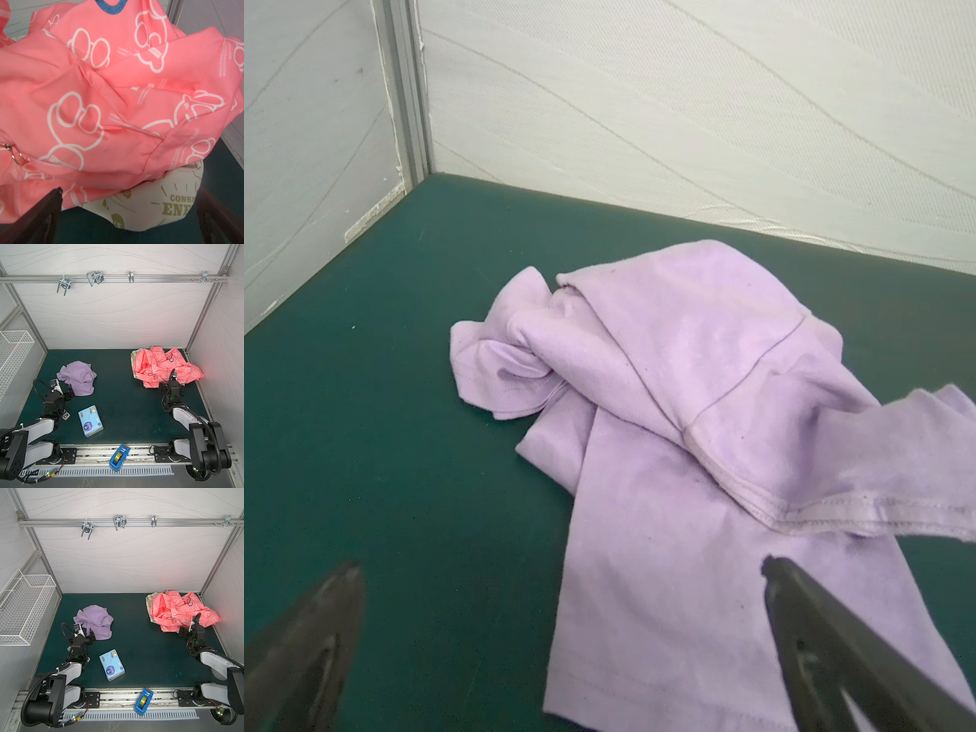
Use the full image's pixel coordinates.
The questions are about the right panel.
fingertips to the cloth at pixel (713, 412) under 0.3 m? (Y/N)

Y

